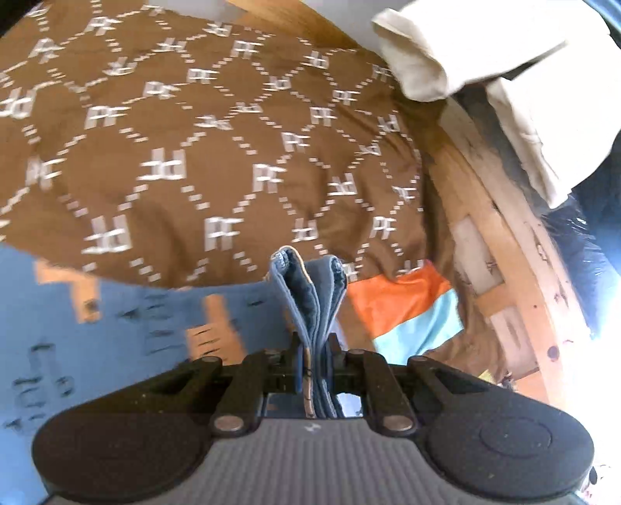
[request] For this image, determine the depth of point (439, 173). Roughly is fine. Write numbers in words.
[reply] fifty centimetres
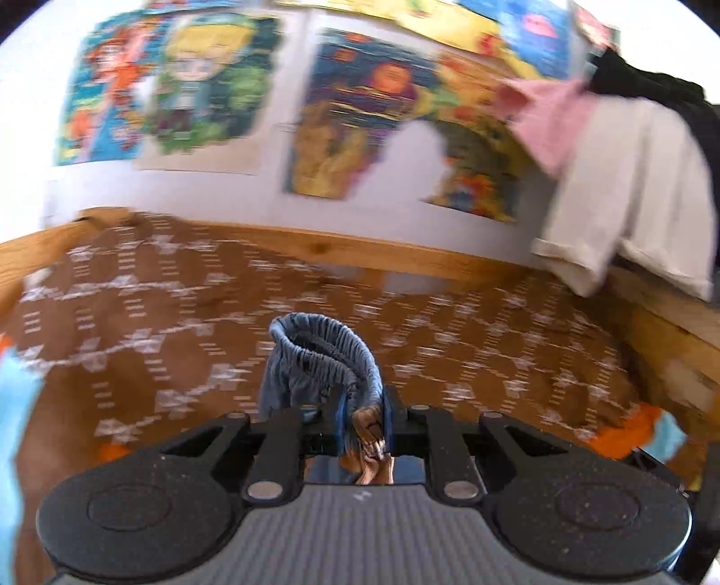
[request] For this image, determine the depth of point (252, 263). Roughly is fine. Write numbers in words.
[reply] forty-seven centimetres
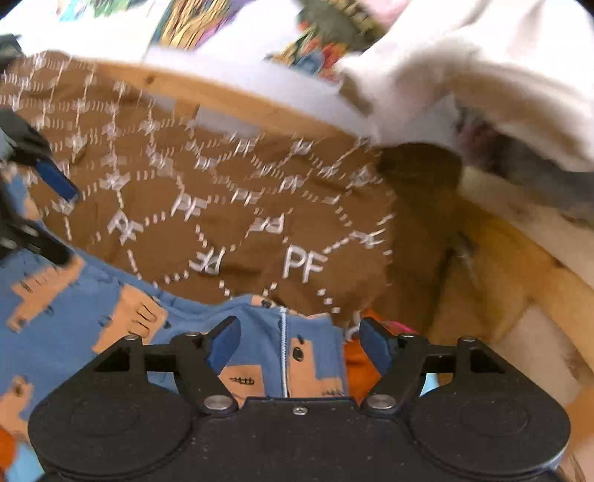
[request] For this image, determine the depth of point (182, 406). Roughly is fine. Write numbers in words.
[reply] five centimetres
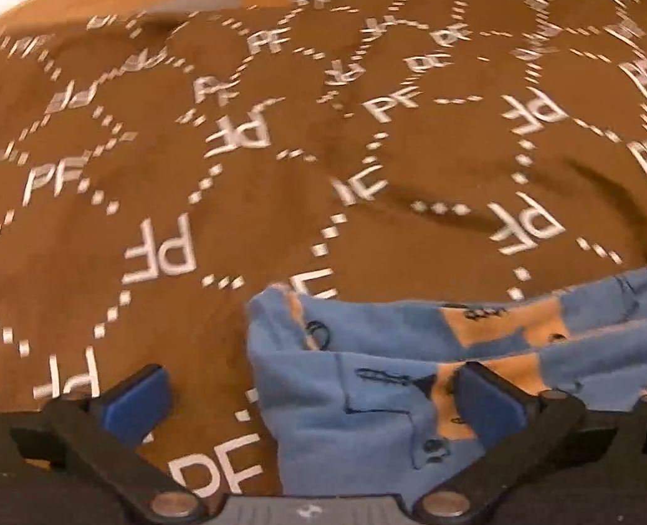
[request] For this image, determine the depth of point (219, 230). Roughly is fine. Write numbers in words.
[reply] twenty centimetres
